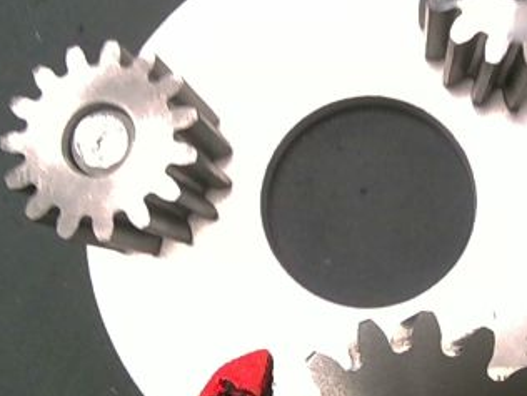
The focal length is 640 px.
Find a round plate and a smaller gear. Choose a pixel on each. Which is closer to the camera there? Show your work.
Round plate: pixel (307, 25), depth ≈ 15.8 cm
Smaller gear: pixel (122, 146), depth ≈ 12.9 cm
Depths: 12.9 < 15.8
Closer: smaller gear
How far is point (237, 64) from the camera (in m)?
0.157
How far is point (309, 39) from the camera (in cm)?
15.7
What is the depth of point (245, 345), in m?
0.145
